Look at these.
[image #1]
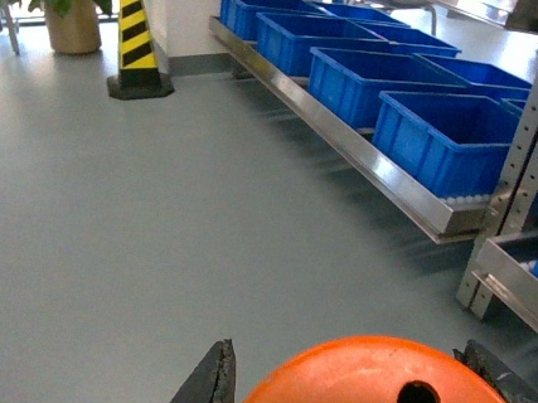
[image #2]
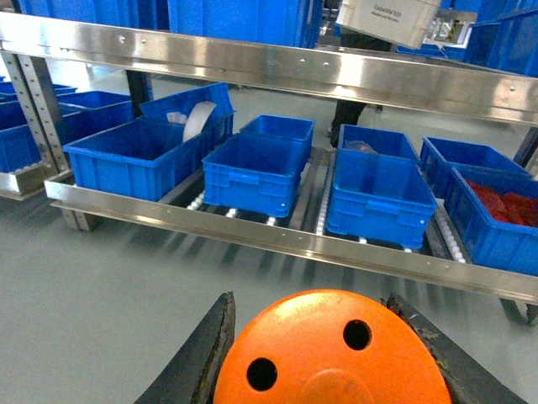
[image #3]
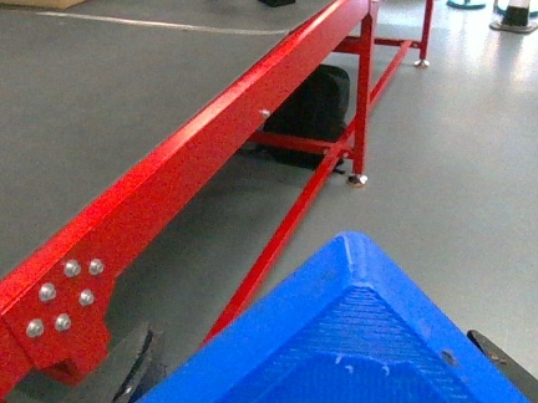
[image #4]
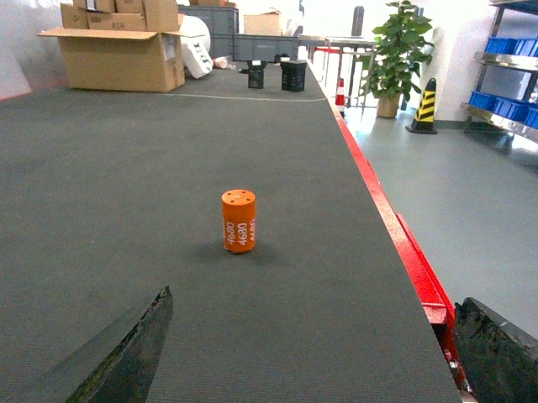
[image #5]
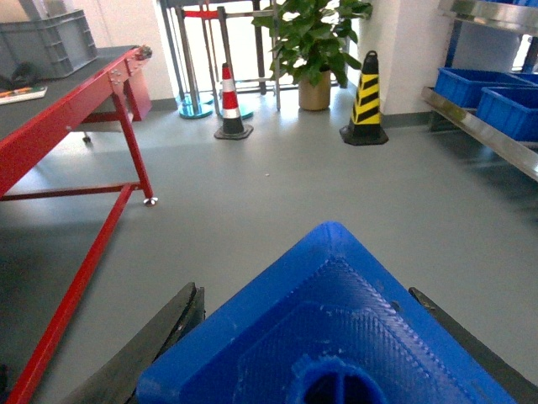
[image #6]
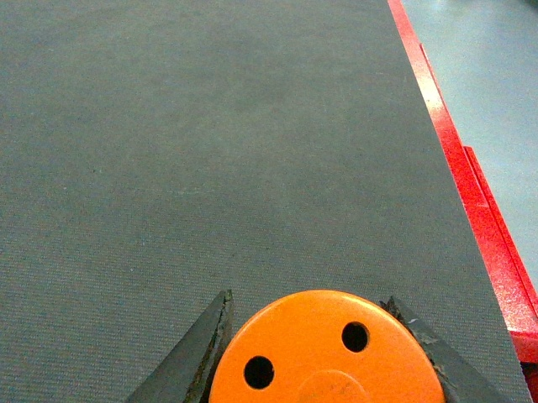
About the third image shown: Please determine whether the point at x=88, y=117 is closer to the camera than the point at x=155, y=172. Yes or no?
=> no
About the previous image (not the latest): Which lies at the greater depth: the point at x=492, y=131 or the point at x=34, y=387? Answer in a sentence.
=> Of the point at x=492, y=131 and the point at x=34, y=387, the more remote from the camera is the point at x=492, y=131.
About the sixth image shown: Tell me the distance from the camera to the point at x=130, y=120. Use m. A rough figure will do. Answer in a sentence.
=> From where the picture was taken, the point at x=130, y=120 is about 0.4 meters away.
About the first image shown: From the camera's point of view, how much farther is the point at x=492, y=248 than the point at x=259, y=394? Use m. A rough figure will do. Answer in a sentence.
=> The point at x=492, y=248 is farther from the camera than the point at x=259, y=394 by 1.1 meters.
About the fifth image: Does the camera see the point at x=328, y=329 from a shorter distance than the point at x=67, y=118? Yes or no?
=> yes
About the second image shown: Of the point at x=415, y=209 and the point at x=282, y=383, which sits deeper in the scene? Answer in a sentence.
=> Given the point at x=415, y=209 and the point at x=282, y=383, the farther one from the lens is the point at x=415, y=209.
